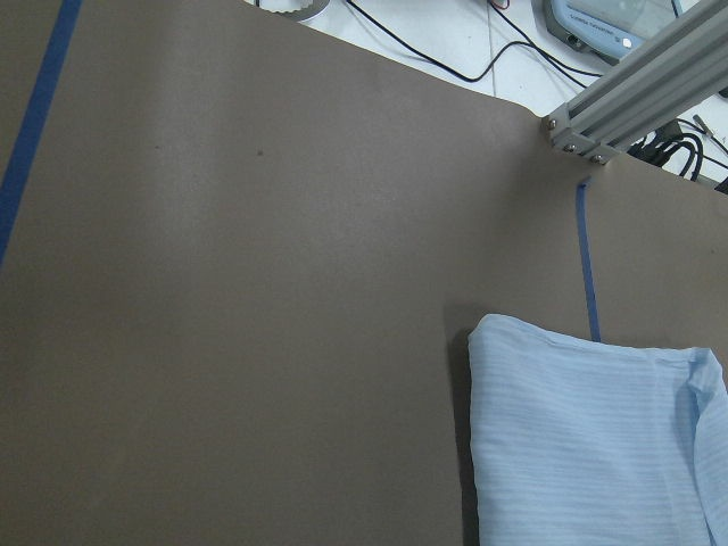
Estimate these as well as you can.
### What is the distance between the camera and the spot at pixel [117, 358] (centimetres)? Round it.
26 cm.

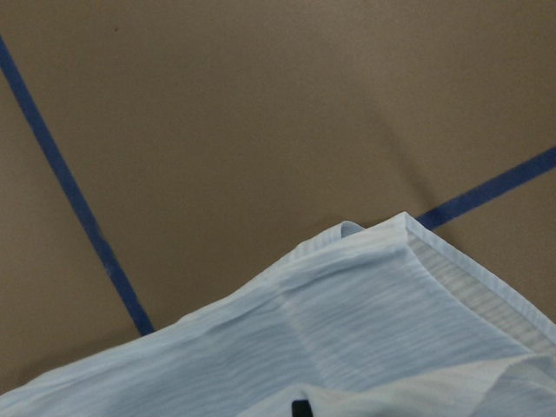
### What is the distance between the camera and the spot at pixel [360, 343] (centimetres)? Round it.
22 cm.

